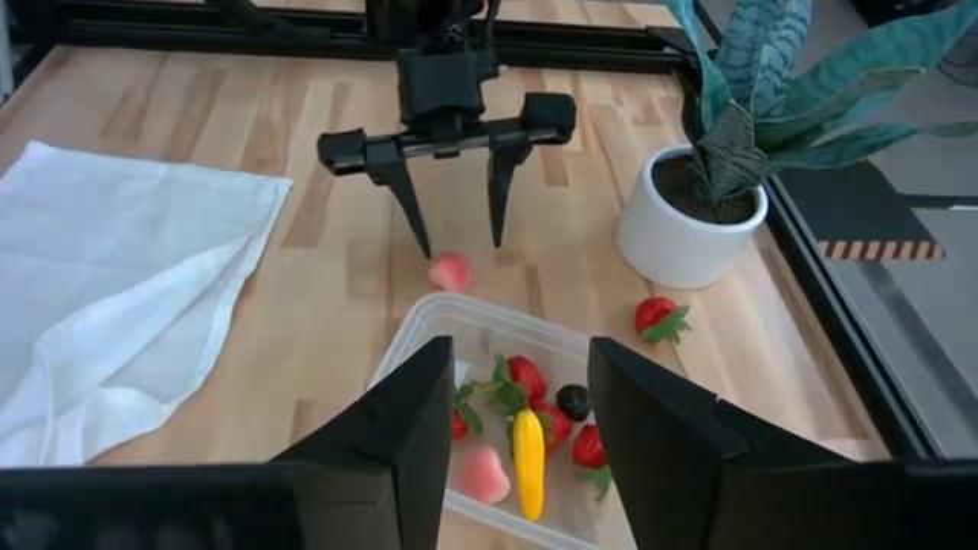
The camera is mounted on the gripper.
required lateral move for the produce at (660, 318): Right.
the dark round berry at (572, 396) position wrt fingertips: 1.8 inches right, 5.2 inches down and 7.1 inches forward.
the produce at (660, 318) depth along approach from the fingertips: 9.3 inches.
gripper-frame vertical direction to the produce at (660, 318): Down.
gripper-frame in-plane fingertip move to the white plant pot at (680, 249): 5.5 inches right and 2.4 inches down.
